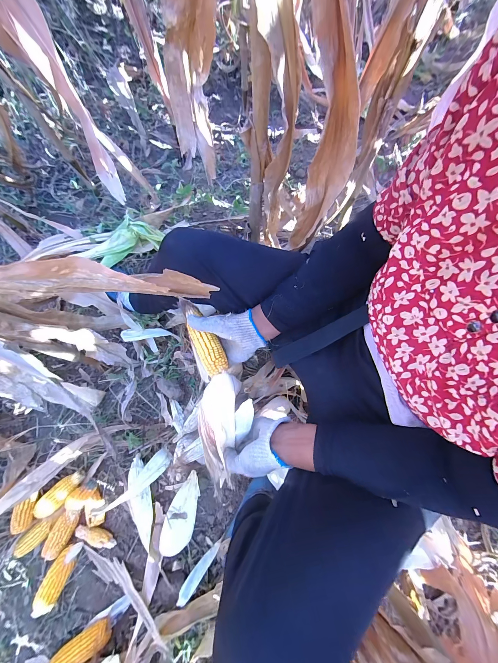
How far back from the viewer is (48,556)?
628 mm

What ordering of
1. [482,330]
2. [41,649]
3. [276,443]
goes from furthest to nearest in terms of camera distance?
[41,649]
[276,443]
[482,330]

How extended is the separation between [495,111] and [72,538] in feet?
3.43

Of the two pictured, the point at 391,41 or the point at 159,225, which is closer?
the point at 391,41

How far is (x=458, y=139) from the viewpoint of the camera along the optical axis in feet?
0.60

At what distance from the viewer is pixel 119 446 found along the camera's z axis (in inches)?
26.95

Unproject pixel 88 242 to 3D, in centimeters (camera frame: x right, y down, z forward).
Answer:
(-48.7, -27.1, 76.1)

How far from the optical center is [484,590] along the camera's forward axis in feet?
1.70

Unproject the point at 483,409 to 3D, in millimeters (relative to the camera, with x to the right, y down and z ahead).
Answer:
(185, 62, 197)

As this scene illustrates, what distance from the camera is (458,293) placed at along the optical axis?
0.718ft

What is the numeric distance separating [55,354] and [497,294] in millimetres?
813

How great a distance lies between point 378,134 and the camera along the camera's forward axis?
542 millimetres

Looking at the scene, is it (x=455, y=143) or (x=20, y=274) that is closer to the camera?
(x=455, y=143)

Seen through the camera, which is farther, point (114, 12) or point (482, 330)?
point (114, 12)

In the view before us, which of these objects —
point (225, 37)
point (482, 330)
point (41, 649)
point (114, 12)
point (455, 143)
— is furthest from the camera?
point (114, 12)

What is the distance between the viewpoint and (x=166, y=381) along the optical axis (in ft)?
2.28

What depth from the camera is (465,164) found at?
0.19 meters

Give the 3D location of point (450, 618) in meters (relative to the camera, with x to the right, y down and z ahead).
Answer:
(0.451, 0.645, 0.562)

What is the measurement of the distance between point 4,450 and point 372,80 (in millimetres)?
1167

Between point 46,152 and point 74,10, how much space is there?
0.68 m

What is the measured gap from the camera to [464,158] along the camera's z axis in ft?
0.61

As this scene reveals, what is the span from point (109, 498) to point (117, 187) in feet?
2.85

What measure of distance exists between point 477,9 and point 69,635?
249.7 centimetres
